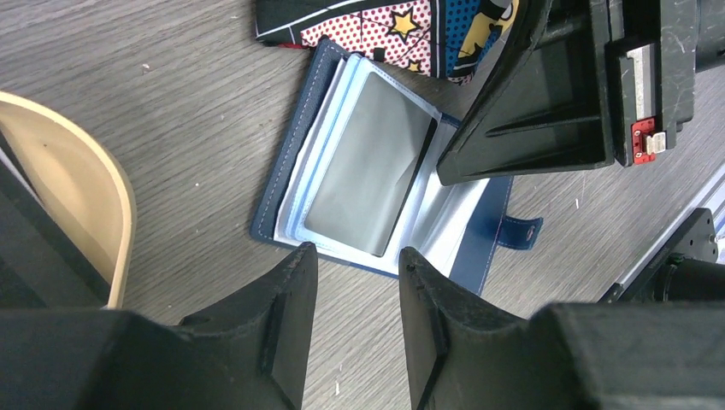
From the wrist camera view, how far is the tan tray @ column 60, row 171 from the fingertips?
~0.118 metres
